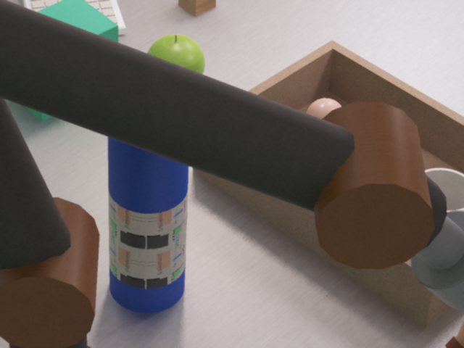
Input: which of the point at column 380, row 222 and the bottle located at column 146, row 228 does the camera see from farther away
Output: the bottle located at column 146, row 228
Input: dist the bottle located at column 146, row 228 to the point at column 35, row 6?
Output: about 2 ft
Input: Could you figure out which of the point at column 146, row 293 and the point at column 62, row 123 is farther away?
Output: the point at column 62, row 123
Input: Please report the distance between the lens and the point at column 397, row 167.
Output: about 4 ft
